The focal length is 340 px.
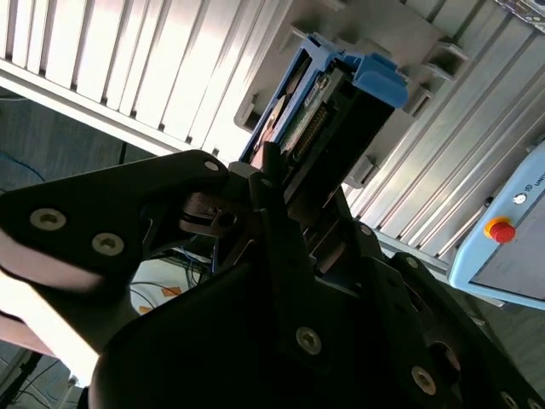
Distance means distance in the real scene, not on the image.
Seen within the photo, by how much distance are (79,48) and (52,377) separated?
2292mm

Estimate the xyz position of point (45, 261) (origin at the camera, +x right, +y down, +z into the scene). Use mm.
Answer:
(-43, 11, 63)

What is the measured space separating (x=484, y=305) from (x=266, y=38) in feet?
5.963

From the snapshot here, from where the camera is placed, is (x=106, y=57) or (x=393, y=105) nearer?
(x=393, y=105)

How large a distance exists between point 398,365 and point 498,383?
0.034 meters

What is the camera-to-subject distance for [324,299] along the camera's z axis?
0.277 feet

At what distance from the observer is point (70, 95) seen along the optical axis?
437mm

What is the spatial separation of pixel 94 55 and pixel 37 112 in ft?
3.815

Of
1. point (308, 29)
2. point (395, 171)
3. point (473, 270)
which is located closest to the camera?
point (308, 29)

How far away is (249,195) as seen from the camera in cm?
11.0

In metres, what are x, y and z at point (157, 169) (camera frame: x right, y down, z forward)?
(-0.033, -0.009, 0.096)

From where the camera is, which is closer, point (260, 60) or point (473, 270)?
point (260, 60)

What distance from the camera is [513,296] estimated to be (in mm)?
542

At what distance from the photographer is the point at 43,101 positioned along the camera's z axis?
0.441 metres

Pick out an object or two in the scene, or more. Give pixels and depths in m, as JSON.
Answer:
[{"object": "red button", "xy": [501, 231], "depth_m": 0.455}, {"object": "disk", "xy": [328, 106], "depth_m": 0.123}]

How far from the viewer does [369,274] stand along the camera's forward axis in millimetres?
96

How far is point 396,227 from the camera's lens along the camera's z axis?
52.6cm

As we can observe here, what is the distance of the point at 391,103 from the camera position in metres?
0.111
